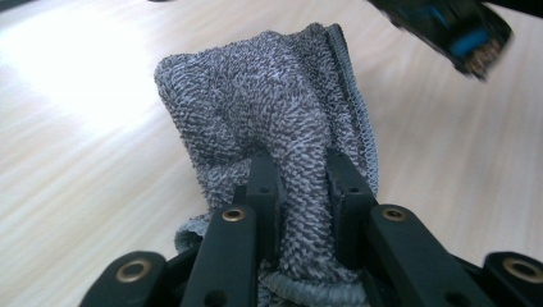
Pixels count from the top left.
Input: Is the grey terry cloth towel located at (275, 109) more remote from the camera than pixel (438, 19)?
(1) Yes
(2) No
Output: 2
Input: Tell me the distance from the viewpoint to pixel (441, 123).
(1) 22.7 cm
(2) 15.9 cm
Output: 1
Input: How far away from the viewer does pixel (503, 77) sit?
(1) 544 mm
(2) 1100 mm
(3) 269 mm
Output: 3
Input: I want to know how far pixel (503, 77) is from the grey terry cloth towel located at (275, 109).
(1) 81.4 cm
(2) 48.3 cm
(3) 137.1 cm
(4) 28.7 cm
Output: 4
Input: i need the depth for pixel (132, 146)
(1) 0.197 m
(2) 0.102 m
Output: 1
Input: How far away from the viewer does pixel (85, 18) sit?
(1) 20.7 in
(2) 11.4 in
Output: 2
